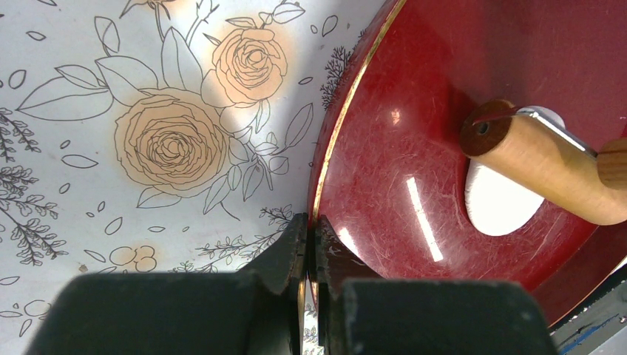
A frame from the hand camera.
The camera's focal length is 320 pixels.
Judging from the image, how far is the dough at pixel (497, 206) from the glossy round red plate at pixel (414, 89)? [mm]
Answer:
95 mm
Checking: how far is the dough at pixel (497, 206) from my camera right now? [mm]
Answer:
184 mm
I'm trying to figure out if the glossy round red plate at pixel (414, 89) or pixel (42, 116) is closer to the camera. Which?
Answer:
pixel (42, 116)
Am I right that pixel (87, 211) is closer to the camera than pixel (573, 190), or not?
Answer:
yes
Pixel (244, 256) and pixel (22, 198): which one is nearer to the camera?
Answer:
pixel (22, 198)
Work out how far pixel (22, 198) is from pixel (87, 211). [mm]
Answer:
19 mm
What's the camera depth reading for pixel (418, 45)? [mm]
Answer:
131 mm
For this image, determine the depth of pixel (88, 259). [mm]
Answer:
124 mm
